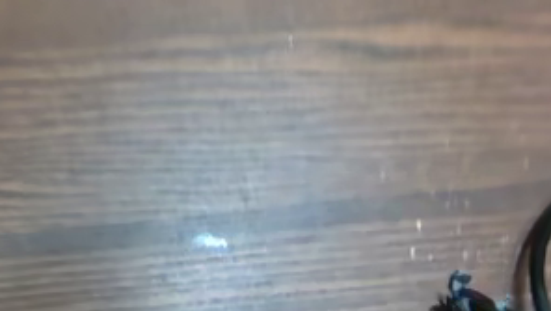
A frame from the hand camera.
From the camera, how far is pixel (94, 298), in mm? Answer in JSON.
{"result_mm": 211}

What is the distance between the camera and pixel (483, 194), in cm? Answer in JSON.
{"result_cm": 25.8}

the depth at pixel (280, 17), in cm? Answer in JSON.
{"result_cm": 25.9}

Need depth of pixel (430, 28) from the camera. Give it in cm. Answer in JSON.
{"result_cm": 27.4}

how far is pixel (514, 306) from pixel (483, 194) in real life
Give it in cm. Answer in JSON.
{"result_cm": 4.2}

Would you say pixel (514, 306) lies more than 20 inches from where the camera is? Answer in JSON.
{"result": false}

